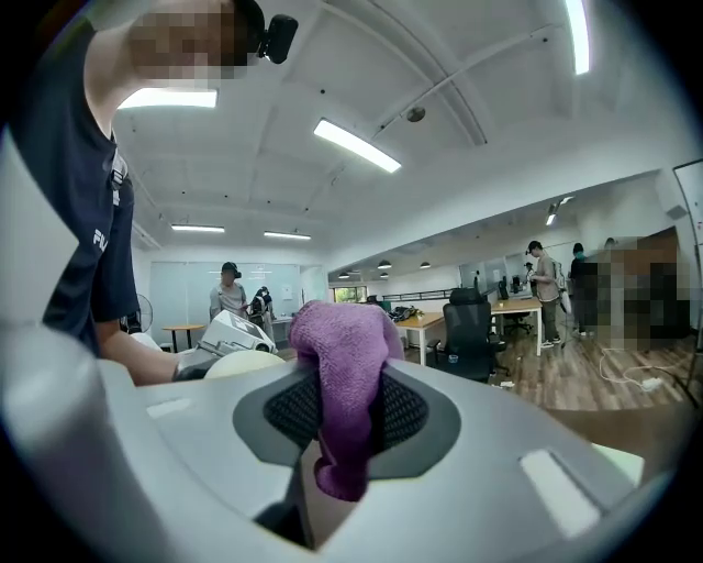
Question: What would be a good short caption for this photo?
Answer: Gripper holding a cloth in an office

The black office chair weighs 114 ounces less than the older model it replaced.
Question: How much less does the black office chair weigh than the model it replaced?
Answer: 114 ounces

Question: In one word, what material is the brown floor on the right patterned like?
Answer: Wood

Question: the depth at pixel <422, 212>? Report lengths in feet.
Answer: About 9.8 ft.

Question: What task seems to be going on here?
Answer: A gripper is being used to pick up or handle a purple cloth.

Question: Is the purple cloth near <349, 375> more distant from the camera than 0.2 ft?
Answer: Yes.

